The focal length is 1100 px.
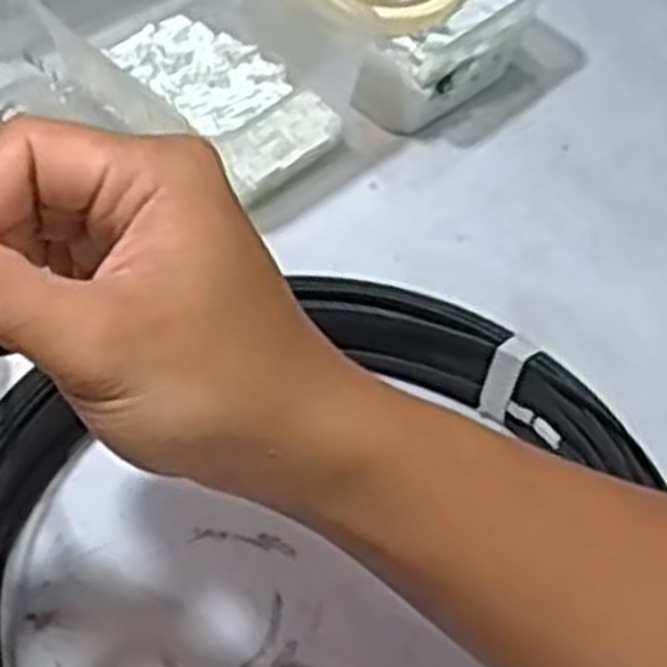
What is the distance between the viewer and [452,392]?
49.2 cm

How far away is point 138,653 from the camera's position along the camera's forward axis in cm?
41.4

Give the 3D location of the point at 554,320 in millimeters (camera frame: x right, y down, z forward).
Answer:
(103, -6, 533)

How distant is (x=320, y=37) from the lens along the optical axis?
2.062ft

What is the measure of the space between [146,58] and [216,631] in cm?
34.0

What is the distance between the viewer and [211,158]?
29.6 cm

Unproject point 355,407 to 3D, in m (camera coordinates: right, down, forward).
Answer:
(0.006, 0.020, 0.296)

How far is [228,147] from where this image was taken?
582 millimetres

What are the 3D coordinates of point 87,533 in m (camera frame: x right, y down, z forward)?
(-0.102, 0.083, 0.449)

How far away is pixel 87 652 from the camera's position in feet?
1.36

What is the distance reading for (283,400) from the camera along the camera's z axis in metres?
0.28

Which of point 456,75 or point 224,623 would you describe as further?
point 456,75

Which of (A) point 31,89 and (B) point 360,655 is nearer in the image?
(B) point 360,655

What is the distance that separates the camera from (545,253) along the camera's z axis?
1.840 ft

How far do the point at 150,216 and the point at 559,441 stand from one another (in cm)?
23.8

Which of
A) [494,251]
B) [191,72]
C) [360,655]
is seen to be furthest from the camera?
[191,72]

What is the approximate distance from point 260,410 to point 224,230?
48 millimetres

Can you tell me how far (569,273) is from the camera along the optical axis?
1.812 ft

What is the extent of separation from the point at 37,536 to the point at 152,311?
218 millimetres

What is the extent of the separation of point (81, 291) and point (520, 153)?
39.4 centimetres

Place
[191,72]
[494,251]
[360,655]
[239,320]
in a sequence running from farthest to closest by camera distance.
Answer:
[191,72] → [494,251] → [360,655] → [239,320]

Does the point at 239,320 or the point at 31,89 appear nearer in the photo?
the point at 239,320

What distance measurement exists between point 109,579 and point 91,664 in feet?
0.12
